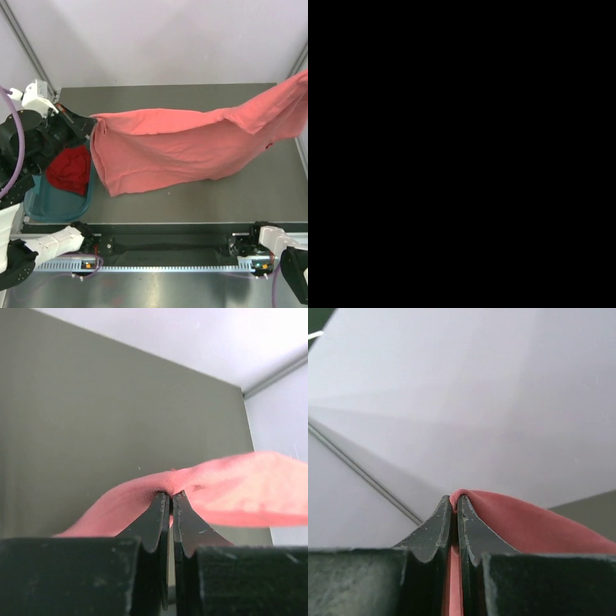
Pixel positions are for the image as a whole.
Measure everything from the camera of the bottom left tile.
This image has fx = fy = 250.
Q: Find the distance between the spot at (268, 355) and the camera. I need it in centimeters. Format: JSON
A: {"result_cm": 86.8}
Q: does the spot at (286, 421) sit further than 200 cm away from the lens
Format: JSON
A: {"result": false}
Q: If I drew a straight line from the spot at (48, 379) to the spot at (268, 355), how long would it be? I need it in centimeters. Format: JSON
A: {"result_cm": 73.3}
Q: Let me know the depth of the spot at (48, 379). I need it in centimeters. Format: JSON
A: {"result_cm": 62.1}
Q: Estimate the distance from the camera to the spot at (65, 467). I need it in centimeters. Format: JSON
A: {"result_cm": 57.8}
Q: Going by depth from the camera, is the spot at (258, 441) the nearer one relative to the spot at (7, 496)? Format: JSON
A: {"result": false}
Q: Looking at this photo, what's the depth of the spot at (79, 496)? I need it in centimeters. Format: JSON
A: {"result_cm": 57.4}
